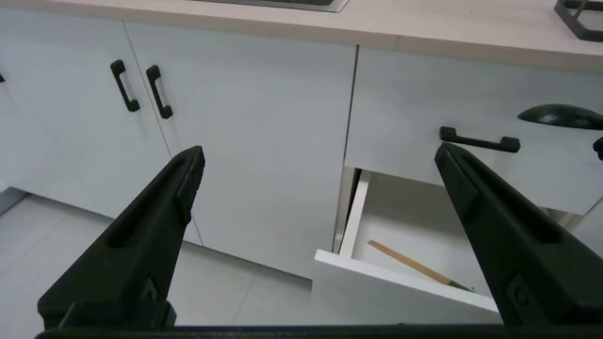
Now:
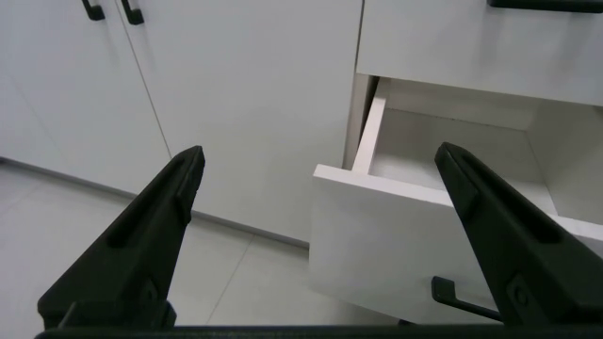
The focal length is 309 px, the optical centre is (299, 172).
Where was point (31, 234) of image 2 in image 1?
[63, 265]
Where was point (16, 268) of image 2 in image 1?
hidden
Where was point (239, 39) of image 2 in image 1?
[251, 134]
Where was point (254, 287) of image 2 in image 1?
[260, 314]
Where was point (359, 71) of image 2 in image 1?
[346, 163]
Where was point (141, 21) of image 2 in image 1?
[171, 114]
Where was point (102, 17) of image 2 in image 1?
[137, 108]
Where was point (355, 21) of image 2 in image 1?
[344, 132]
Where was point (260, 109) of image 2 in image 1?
[267, 182]
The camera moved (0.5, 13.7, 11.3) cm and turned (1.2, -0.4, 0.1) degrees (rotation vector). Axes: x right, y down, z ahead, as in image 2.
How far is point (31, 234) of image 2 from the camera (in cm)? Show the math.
Same point in image 1: (63, 265)
Lens distortion: small
Without the rotation = (63, 265) rotated by (-1.2, 0.4, -0.1) degrees = (65, 272)
Shift in y = 272 - 234 = 38 px
Pixels from centre = 272 - 172 = 100 px
Depth = (focal length × move down - pixels from centre × move ahead) / shift = (309 × 13.7 - 100 × 11.3) / 38 = (4233.3 - 1130) / 38 = 3103.3 / 38 = 81.7 cm
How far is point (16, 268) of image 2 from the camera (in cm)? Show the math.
Same point in image 1: hidden, so can't triangulate
Estimated depth ≈ 76.0 cm
